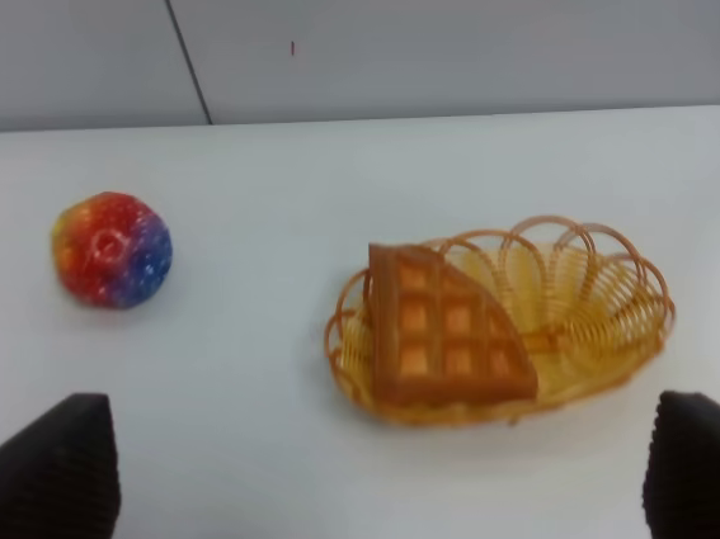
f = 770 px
Q: Taking 50 cm as the threshold, is the waffle located at (441, 329) beyond it from the camera?
A: No.
Q: More than 60 cm between the camera and the basket located at (586, 296)?
A: No.
Q: distance camera the spot at pixel (28, 180)
(Unit: cm)
A: The camera is separated from the spot at pixel (28, 180) by 56.2 cm.
Q: Could you estimate how far the spot at pixel (290, 514) is from the camera in cm?
A: In this image, the depth of the spot at pixel (290, 514) is roughly 39.9 cm.
Q: I'd like the distance from the camera to the spot at pixel (307, 398). (Unit: cm)
A: The z-distance from the camera to the spot at pixel (307, 398) is 43.7 cm.
Q: For this image, determine the depth of the spot at pixel (50, 166). (Unit: cm)
A: From where the picture was taken, the spot at pixel (50, 166) is about 56.8 cm away.
